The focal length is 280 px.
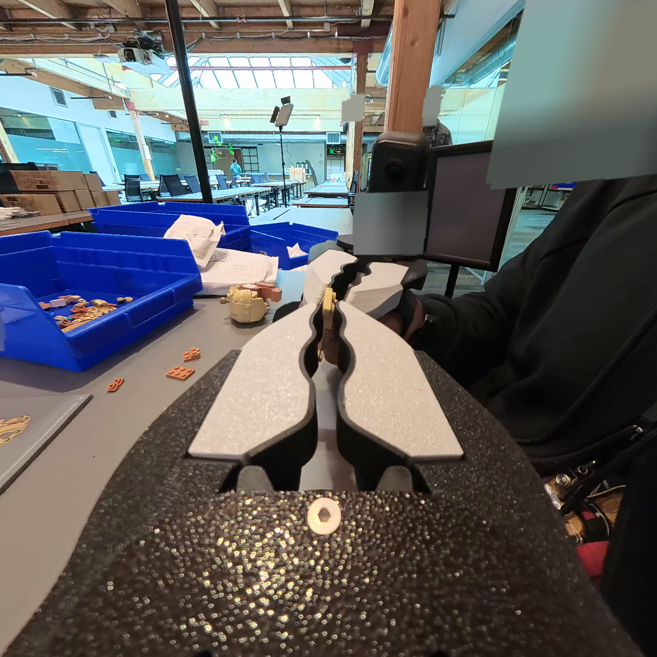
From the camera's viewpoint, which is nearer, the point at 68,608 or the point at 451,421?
the point at 68,608

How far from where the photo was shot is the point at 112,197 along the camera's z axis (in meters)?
2.458

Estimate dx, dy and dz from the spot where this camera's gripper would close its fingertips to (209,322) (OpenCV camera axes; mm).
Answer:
(-173, 2, 259)

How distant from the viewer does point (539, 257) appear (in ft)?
1.087

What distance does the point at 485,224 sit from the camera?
734 mm

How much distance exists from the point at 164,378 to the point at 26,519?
0.450ft

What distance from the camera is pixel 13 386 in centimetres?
27.8

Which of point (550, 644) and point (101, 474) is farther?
point (101, 474)

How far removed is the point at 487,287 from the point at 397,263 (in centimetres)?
25.7

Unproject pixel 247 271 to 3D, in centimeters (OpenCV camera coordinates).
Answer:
(-14.7, -10.3, 50.0)

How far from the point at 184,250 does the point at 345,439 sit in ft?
1.429

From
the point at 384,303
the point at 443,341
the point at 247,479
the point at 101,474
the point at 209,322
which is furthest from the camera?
the point at 209,322

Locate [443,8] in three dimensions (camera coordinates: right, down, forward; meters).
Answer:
(1.584, -4.386, 3.781)

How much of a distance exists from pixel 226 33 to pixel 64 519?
6617mm

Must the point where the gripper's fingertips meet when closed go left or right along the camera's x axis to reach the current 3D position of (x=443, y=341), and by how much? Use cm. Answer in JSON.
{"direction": "right", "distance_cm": 14.3}

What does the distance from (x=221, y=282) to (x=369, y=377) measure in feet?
1.452

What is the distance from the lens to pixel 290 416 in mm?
72

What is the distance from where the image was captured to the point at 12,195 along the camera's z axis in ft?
6.150

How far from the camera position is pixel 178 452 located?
0.063 meters

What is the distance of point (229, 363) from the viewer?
8.9 cm

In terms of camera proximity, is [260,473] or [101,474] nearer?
[260,473]

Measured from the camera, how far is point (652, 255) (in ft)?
0.621

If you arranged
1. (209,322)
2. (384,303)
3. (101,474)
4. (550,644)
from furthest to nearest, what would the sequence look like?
(209,322)
(101,474)
(384,303)
(550,644)

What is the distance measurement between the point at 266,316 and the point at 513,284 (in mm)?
343

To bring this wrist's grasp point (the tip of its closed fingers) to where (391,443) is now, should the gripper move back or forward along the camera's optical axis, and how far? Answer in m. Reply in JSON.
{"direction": "back", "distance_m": 0.078}

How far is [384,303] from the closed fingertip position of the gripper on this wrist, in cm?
3.9

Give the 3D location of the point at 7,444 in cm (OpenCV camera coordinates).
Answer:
(-25.0, 9.0, 21.4)
